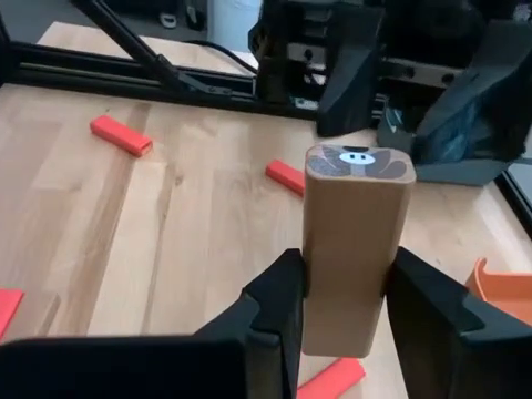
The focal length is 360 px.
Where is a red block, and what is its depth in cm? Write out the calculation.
Location: (118, 133)
Edges: (94, 121), (148, 150)
Apparent span = sqrt((148 - 94)**2 + (150 - 121)**2) = 61 px
True span ~ 7.9 cm
Distance = focal length * true span / apparent span = 360 * 7.9 / 61 = 46.6 cm
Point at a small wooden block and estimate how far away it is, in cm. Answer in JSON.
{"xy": [361, 177], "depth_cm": 8.4}
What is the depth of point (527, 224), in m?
0.52
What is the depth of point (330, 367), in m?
0.31
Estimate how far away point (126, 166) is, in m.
0.42
